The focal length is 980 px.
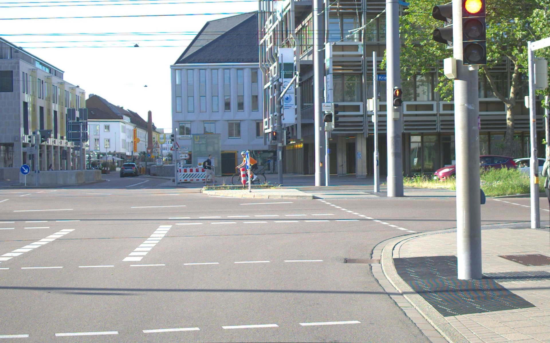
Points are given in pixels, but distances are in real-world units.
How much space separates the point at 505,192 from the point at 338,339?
22731 millimetres

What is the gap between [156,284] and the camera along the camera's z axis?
11379 millimetres

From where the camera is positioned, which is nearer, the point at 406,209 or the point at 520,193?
the point at 406,209

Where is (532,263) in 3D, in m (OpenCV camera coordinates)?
(3.47, 1.27, 13.13)

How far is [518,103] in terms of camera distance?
6239 cm

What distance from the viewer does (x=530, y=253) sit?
1417cm

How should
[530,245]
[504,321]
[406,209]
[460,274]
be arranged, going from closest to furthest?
1. [504,321]
2. [460,274]
3. [530,245]
4. [406,209]

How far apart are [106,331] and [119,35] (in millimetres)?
26282

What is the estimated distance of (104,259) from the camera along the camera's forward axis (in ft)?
45.5

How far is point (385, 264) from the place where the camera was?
13.5 meters

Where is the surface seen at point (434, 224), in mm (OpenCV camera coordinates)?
(3335, 1160, 20321)

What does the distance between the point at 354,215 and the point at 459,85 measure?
41.5m

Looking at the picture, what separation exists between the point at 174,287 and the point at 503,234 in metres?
8.25

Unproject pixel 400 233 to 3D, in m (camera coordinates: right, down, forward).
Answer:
(2.36, 1.22, 18.23)

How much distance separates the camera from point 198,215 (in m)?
23.1

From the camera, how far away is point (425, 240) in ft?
55.1

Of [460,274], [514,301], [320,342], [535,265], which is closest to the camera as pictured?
[320,342]

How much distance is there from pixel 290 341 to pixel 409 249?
750 cm

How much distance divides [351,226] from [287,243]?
382cm

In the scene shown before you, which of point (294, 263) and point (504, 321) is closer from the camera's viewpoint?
point (504, 321)

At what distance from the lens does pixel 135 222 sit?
69.5 ft

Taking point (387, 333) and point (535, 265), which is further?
point (535, 265)

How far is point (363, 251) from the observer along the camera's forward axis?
14840 millimetres
